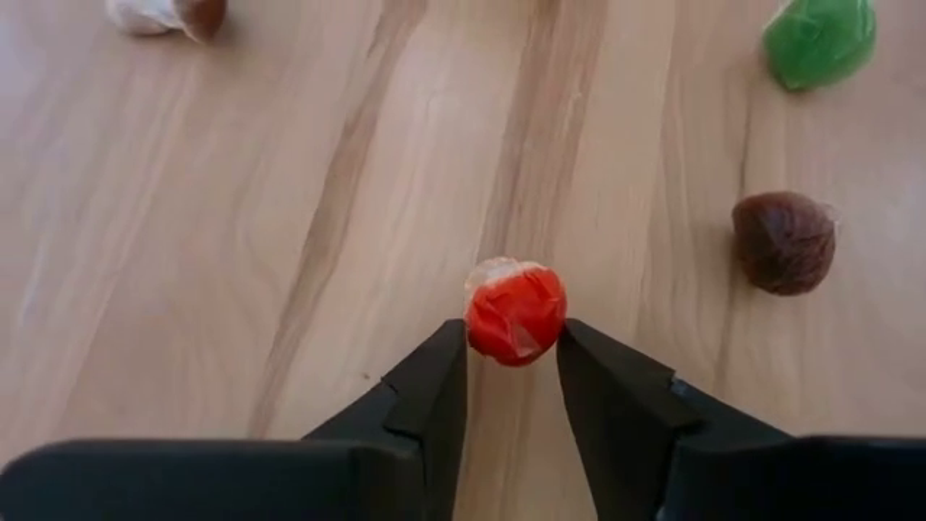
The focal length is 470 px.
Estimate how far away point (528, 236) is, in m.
0.13
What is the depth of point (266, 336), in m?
0.12
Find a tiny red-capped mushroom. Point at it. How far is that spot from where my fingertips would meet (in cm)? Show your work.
Where the fingertips would meet: at (510, 347), depth: about 11.0 cm
Tiny red-capped mushroom: at (514, 310), depth: about 9.6 cm
Ahead = object depth - fingertip depth = 9.6 - 11.0 = -1.4 cm
Right of the fingertips: about 0.0 cm
Down from the fingertips: about -1.0 cm
Distance = sqrt(ahead^2 + right^2 + down^2) = sqrt((-1.4)^2 + 0.0^2 + (-1.0)^2) = 1.7 cm
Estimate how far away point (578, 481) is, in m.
0.12
